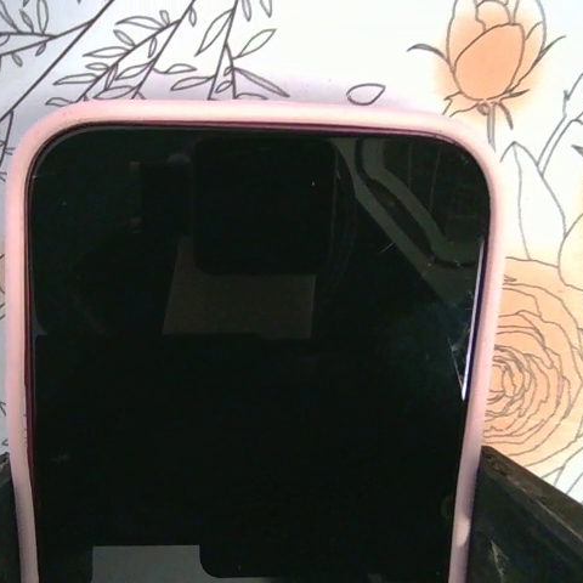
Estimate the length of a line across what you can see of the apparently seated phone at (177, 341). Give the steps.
Physical size ≈ 7.5 cm
Edges: (7, 341), (492, 341)
Apparent size = 492 - 7 = 485 px
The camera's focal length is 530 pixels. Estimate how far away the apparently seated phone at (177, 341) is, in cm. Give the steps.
Distance = focal length · physical size / apparent size = 530 · 7.5 / 485 = 8.2 cm
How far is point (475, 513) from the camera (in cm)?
8.4
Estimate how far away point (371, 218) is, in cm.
7.9
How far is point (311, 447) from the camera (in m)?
0.085
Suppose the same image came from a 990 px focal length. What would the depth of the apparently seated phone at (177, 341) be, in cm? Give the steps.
Distance = focal length · physical size / apparent size = 990 · 7.5 / 485 = 15.3 cm
